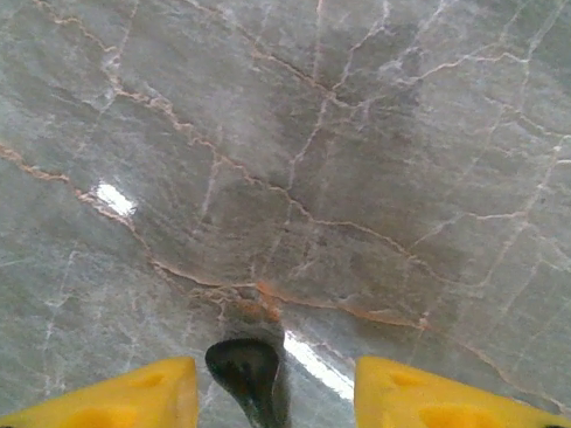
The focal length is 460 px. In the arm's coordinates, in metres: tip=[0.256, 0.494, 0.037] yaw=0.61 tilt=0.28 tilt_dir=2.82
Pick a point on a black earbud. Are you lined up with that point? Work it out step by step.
Black earbud: pixel (244, 375)
Going straight down, the gripper lands at: (284, 350)
Error right in the image ≈ -0.008 m
Error up in the image ≈ -0.002 m
Image right, in the arm's axes = (cos(yaw), sin(yaw)) = (cos(0.61), sin(0.61)) = (0.820, 0.573)
Image up, in the arm's axes = (-sin(yaw), cos(yaw)) = (-0.573, 0.820)
Move = error right × image right + error up × image up = -0.008 × (0.820, 0.573) + (-0.002) × (-0.573, 0.820) = (-0.005, -0.006) m
Target = tip + move = (0.256, 0.494) + (-0.005, -0.006) = (0.251, 0.488) m
Length of the move = √((-0.005)² + (-0.006)²) = 0.008 m
Lined up (within 0.02 m)? 0.008 < 0.02, so yes
